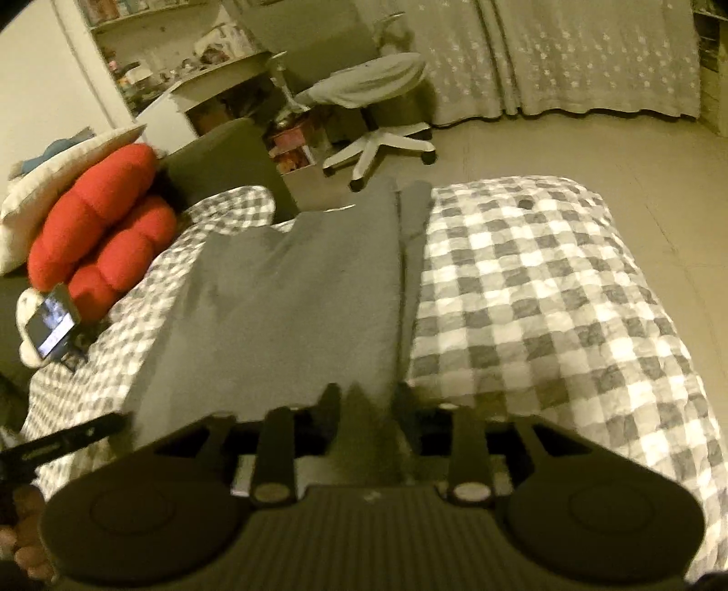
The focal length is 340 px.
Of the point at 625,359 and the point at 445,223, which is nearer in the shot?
the point at 625,359

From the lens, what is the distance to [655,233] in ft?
2.234

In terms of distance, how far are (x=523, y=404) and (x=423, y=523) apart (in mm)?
135

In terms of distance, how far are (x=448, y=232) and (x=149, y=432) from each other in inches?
11.85

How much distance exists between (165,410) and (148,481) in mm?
222

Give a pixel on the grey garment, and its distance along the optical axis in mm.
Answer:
(291,318), 249 mm

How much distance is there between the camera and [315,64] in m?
1.165

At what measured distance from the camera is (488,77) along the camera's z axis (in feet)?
4.131

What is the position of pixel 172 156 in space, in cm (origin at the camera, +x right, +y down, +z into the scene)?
(-42.5, -33.7, 57.5)

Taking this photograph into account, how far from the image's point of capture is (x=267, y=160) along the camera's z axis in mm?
688

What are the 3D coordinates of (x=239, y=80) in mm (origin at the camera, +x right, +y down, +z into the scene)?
(-572, -1007, 1126)

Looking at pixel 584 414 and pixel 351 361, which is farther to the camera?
pixel 351 361

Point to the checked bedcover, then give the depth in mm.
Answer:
(537, 309), 198 mm

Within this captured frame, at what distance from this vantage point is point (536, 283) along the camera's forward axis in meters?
0.212

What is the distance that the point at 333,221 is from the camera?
0.325m

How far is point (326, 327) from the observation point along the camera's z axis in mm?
233

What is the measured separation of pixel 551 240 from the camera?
233mm

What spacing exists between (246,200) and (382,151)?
113.6 cm

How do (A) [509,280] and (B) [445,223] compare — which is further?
(B) [445,223]
